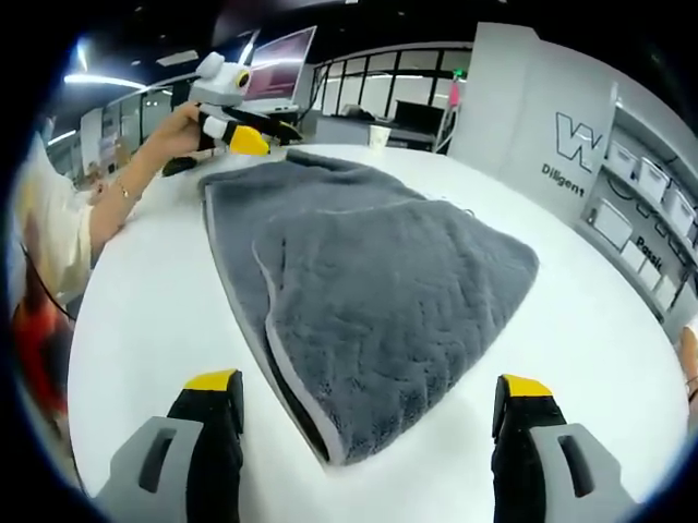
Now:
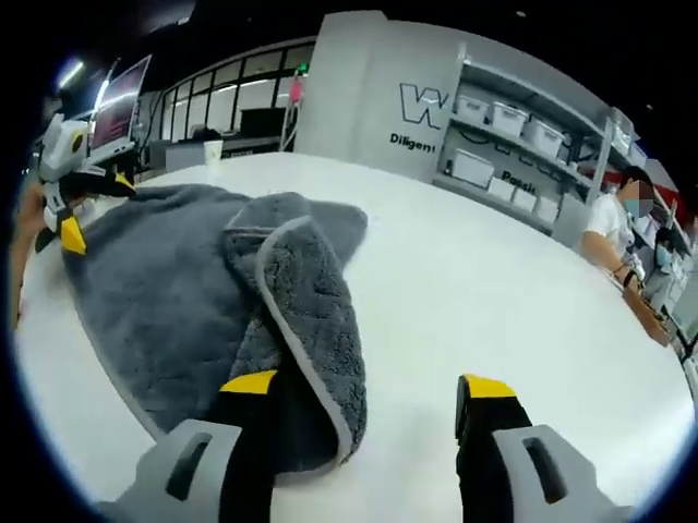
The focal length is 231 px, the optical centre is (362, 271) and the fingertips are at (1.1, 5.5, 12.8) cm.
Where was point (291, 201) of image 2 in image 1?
[474, 221]
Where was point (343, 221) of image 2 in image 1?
[520, 260]
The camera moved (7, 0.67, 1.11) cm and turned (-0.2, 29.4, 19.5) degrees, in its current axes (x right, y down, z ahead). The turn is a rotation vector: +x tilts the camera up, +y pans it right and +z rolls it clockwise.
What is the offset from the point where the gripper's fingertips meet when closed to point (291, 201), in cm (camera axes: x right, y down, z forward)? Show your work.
Same point in image 1: (474, 221)
Lens distortion: too large to triangulate
Depth by eye: about 28.8 cm
Right of the camera: about -9.4 cm
Down from the camera: about -9.4 cm
From the fingertips = (right, down, depth) - fingertips = (-9.4, -9.4, 28.8) - (1.1, 5.5, 12.8) = (-10.5, -14.9, 16.0) cm
Between the fingers? no
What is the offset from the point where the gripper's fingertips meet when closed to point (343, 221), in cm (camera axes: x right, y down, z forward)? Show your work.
Same point in image 1: (520, 260)
Lens distortion: too large to triangulate
Depth by eye: about 30.6 cm
Right of the camera = (x - centre x) * depth / focal length = (343 - 362) * 30.6 / 231 = -2.5 cm
Down from the camera = (y - centre y) * depth / focal length = (221 - 271) * 30.6 / 231 = -6.6 cm
From the fingertips = (right, down, depth) - fingertips = (-2.5, -6.6, 30.6) - (1.1, 5.5, 12.8) = (-3.6, -12.1, 17.8) cm
Between the fingers? no
